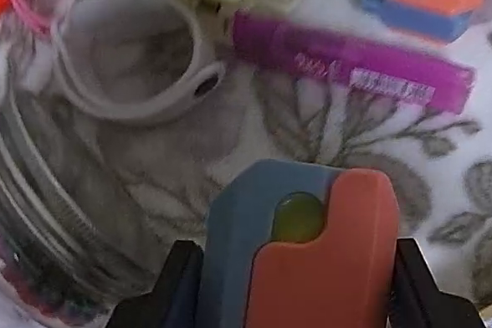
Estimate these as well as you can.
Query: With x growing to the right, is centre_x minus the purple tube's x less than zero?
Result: yes
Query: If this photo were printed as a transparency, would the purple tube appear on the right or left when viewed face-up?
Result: right
